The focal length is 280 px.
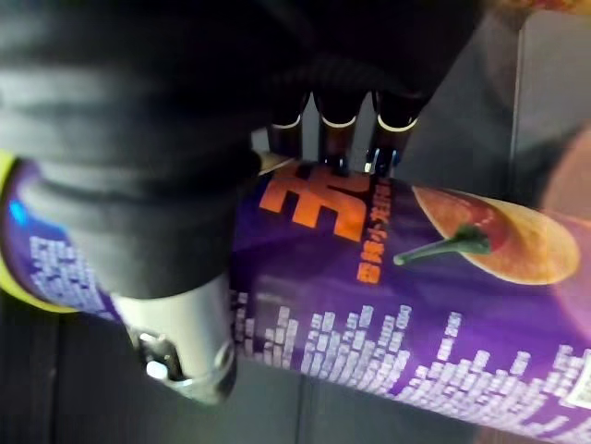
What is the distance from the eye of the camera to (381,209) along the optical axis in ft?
0.326

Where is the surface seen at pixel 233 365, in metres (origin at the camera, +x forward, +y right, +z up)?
(0.086, -0.017, -0.041)

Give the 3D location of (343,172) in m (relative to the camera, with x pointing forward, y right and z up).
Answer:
(0.111, 0.022, 0.024)

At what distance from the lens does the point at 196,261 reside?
0.061m

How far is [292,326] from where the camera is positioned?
9.0 centimetres

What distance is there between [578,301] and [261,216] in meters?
0.104

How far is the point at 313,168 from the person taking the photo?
110 millimetres

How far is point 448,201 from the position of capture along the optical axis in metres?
0.104

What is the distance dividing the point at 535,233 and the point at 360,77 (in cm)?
8.3

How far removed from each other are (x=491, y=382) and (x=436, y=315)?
28mm

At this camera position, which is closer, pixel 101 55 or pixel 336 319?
pixel 101 55

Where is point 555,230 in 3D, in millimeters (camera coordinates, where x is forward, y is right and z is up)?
(98, 95, 0)

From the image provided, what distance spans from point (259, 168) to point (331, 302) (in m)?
0.049

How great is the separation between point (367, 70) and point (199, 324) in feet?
0.241

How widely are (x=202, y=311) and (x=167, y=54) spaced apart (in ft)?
0.176

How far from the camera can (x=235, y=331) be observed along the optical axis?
95 mm

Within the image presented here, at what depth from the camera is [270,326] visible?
0.091 meters

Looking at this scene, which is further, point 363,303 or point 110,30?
point 363,303

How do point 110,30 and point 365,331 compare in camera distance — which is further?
point 365,331

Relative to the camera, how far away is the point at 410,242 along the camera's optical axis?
0.093 m

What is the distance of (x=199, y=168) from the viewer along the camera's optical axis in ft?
0.162
